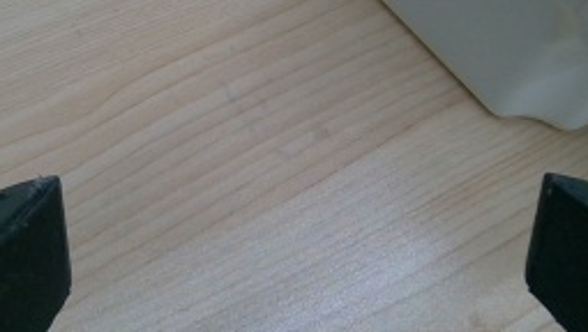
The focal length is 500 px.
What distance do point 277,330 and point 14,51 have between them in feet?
0.520

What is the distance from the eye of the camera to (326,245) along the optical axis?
15.8 centimetres

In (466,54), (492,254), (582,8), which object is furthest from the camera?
(466,54)

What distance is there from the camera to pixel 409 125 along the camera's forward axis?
18.2 cm

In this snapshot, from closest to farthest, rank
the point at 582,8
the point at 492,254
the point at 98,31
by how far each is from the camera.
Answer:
1. the point at 582,8
2. the point at 492,254
3. the point at 98,31

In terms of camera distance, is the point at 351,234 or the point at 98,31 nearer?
the point at 351,234

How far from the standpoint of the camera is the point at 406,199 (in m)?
0.166

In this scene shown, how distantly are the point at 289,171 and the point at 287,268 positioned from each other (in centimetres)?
3.5

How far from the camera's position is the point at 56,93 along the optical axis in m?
0.189

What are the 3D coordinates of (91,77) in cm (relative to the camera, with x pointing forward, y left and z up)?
(19.3, 8.1, 3.6)

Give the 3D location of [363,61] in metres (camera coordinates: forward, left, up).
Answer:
(0.198, -0.026, 0.041)

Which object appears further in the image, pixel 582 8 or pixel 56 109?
pixel 56 109

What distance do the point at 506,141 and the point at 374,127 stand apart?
4.4cm

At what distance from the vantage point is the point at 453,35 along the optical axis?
18.1 centimetres

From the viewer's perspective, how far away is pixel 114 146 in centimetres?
17.6

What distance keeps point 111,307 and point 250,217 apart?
51 mm

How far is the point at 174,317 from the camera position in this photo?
0.477 ft

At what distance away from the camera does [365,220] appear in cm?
16.2

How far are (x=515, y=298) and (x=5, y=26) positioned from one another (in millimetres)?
222

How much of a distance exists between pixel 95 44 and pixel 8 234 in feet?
0.494

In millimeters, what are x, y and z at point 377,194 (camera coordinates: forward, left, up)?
(167, -27, -9)

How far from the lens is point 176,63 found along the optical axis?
7.75 inches

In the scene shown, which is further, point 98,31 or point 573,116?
point 98,31
